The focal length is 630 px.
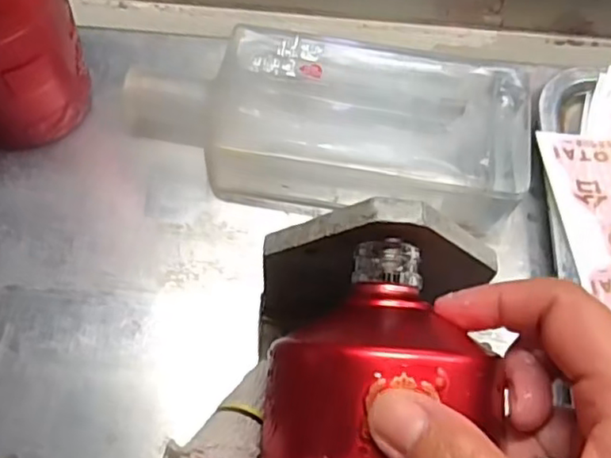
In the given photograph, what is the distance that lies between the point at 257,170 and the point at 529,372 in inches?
7.24

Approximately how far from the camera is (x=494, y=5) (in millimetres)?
447

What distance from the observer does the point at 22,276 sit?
0.341m

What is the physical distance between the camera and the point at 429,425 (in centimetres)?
17.2

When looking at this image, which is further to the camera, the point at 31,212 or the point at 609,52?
the point at 609,52

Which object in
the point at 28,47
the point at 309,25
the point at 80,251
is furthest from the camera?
the point at 309,25

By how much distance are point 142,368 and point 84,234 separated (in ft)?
0.282

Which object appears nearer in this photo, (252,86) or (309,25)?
(252,86)

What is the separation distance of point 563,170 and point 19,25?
0.303 meters

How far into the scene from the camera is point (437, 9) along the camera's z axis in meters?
0.453

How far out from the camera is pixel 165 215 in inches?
14.38

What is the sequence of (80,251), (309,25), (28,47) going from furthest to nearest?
(309,25)
(80,251)
(28,47)

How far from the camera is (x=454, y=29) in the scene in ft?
1.544

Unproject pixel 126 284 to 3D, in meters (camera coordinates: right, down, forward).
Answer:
(-0.098, 0.031, 0.343)

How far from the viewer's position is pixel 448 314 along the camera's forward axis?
8.68 inches

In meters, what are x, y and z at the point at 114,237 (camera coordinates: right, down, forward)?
(-0.109, 0.005, 0.356)

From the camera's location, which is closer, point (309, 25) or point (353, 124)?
point (353, 124)

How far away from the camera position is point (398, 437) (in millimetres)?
175

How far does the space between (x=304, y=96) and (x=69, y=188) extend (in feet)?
0.486

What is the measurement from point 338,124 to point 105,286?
155 millimetres

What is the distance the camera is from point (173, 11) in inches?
18.25

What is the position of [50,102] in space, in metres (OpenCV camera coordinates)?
(-0.143, -0.071, 0.349)
